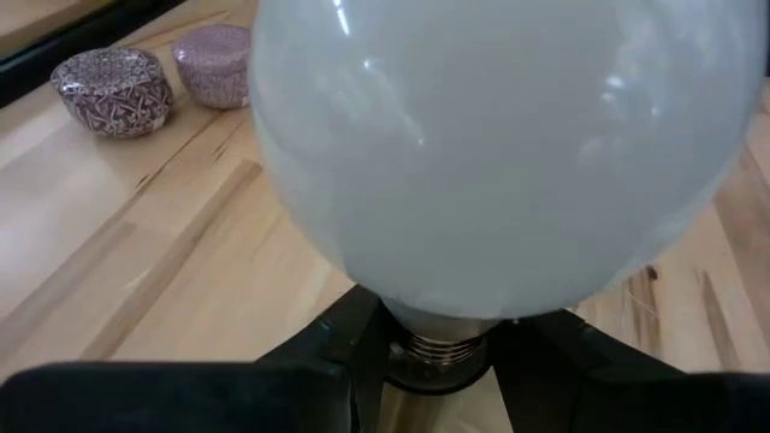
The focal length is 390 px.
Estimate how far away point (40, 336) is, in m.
0.172
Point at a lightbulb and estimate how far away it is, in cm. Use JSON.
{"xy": [501, 136], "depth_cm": 4.6}
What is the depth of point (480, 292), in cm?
5.4
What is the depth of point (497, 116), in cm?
4.5
